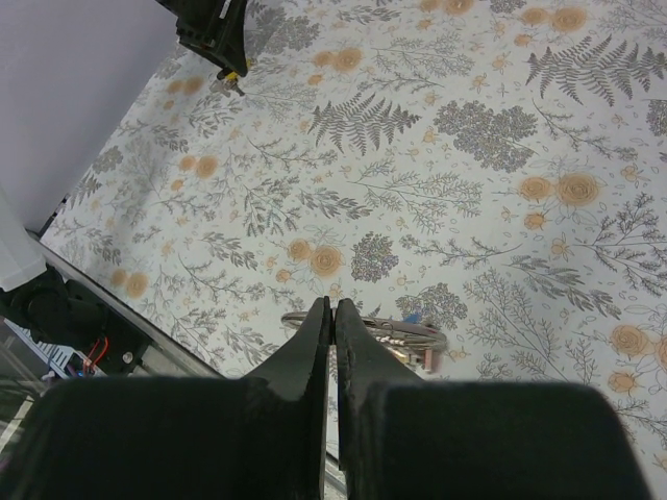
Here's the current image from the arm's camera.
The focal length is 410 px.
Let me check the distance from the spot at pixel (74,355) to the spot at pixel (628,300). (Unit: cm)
69.3 cm

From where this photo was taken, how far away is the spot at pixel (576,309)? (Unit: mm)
393 mm

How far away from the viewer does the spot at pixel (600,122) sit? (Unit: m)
0.446 m

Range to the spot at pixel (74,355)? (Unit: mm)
583 mm

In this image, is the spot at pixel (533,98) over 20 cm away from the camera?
yes

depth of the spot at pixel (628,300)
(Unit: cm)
38.1 cm

